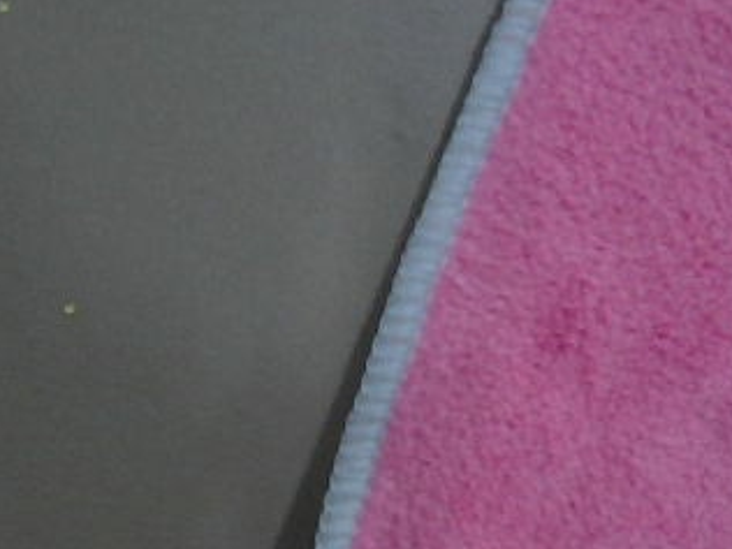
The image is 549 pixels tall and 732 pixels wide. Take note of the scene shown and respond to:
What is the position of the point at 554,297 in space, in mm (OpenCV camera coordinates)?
(30, 4, 174)

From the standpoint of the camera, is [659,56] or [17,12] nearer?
[17,12]

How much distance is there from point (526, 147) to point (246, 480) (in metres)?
0.068

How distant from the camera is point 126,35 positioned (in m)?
0.155

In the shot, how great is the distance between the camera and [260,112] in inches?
6.34

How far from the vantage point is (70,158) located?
0.503 ft

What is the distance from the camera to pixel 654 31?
0.585ft

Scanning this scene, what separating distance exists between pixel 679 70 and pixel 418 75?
0.045 m

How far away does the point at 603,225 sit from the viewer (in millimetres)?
176

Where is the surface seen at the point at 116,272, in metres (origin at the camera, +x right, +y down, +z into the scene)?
(-0.036, 0.000, 0.155)

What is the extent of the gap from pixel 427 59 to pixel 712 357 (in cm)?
6.9

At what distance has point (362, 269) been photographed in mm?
166

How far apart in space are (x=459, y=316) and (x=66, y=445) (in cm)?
6.3

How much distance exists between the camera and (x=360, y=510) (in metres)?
0.165

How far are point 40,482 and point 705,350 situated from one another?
0.360 feet

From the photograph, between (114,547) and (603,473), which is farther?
(603,473)

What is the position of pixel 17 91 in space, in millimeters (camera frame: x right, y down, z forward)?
(-48, -25, 151)

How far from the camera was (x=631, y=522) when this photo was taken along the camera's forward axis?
17.9 cm

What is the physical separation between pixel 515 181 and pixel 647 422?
1.83 inches

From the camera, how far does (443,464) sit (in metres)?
0.169
